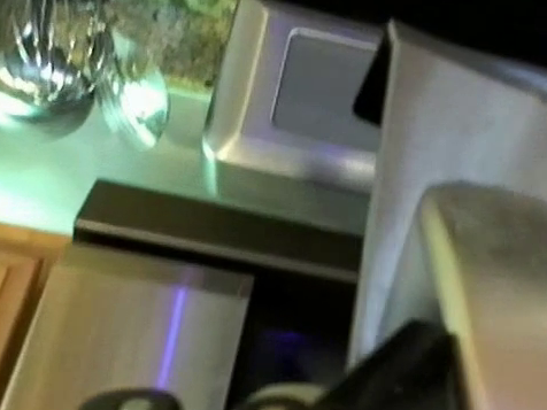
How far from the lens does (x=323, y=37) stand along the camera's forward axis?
76.7 cm

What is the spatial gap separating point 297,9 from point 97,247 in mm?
482

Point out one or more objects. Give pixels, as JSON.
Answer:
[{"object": "handle", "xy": [537, 353]}]

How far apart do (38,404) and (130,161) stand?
21.66 inches

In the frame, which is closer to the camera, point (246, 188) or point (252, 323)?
point (252, 323)

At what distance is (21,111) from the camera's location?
0.738 m

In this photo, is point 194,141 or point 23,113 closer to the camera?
point 23,113

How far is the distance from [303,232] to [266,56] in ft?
1.354

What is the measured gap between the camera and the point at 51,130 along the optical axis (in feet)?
2.485

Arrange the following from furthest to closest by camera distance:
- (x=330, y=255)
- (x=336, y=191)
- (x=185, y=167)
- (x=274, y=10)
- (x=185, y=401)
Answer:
(x=185, y=167)
(x=274, y=10)
(x=336, y=191)
(x=330, y=255)
(x=185, y=401)

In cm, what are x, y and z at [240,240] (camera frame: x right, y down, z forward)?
(-1.3, 1.5, 35.4)

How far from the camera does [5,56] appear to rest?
2.378 ft

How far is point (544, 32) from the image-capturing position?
835 millimetres

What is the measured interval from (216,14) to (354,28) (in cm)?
23.7

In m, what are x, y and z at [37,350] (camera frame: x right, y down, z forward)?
(-0.081, 0.052, 0.309)

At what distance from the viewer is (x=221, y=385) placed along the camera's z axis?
30.4 centimetres

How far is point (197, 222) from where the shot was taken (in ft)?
1.183

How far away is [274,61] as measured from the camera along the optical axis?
75.3 centimetres
